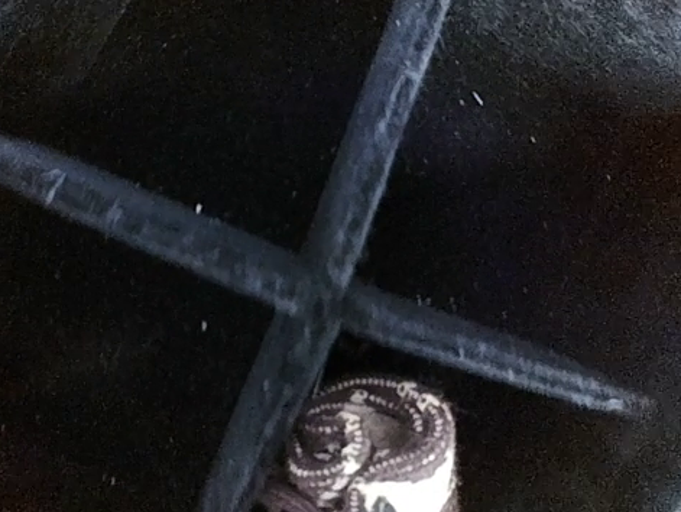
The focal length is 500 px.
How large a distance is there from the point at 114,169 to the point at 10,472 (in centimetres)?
8.7

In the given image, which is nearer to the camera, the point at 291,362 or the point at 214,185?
the point at 291,362

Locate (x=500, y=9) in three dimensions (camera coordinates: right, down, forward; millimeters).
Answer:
(41, -63, 112)

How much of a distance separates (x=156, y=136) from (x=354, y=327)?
7.5cm

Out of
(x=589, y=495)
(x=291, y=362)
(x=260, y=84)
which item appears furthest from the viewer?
(x=260, y=84)

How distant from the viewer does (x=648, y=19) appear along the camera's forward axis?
0.09m

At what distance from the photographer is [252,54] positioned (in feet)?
0.39

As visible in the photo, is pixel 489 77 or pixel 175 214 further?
pixel 489 77

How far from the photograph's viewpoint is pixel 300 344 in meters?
0.08

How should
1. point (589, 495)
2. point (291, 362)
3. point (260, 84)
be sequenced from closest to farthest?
point (291, 362)
point (589, 495)
point (260, 84)

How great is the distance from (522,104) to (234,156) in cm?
8.1

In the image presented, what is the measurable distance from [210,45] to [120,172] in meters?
0.04

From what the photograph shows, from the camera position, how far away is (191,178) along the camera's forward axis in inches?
4.71

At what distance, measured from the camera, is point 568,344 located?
128mm

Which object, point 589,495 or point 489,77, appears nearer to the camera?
point 589,495

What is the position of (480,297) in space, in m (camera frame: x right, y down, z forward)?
(0.040, 0.012, 0.136)

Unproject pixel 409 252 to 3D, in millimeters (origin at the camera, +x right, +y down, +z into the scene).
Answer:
(18, -1, 132)

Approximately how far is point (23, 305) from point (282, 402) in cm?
8.7

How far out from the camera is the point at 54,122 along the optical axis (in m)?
0.10

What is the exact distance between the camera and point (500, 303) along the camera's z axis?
13.8 cm

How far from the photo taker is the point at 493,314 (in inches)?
5.42

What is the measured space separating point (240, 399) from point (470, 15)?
0.384ft

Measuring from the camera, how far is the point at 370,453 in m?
0.09
